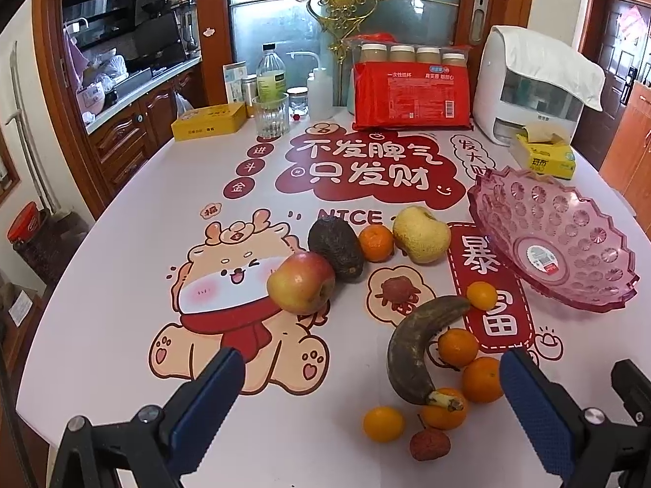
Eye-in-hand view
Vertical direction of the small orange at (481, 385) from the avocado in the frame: down
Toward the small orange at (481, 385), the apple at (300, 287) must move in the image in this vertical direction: down.
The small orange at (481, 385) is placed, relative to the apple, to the right in this shot.
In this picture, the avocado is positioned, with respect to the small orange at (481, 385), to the left.
